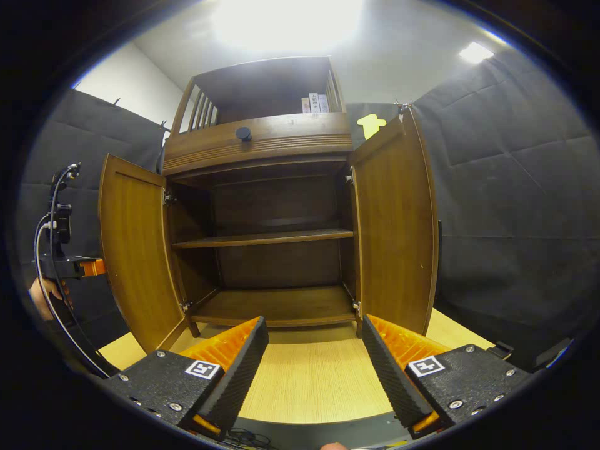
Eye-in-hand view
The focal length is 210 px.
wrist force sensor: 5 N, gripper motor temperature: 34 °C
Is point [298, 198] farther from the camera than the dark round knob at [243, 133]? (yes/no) Yes.
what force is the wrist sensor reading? it reads 5 N
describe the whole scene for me a brown cabinet with both doors swung open stands on a pale wooden surface, and its shelves behind the doors are empty. two black and orange gripper fingers reach in from the bottom, and dark cloth hangs around the sides. a hand and some black equipment show at the left, and bright lights shine from the ceiling.
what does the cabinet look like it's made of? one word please wood
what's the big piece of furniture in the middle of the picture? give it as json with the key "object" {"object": "cabinet"}
